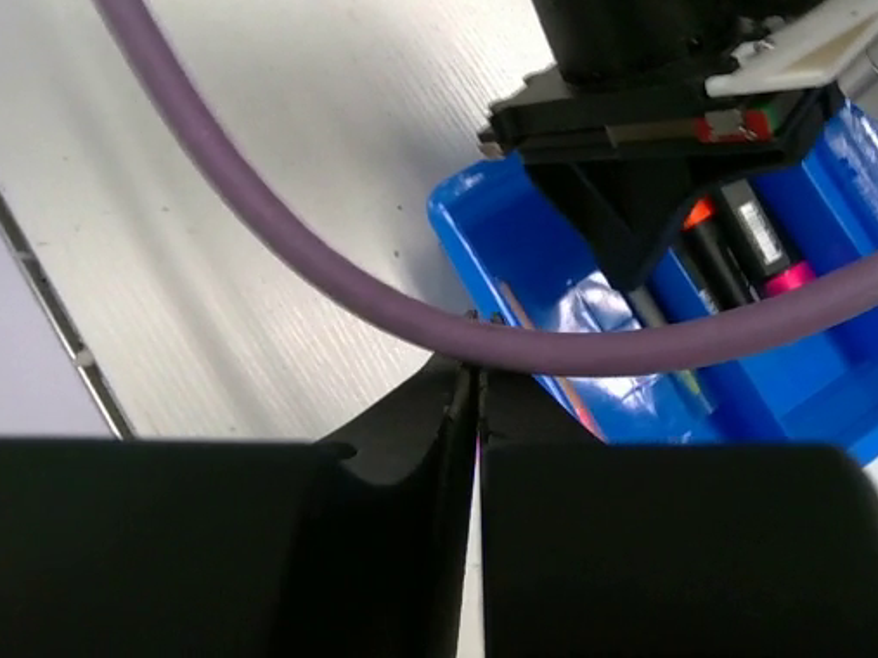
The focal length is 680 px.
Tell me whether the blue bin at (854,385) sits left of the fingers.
No.

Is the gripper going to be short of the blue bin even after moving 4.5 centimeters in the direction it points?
Yes.

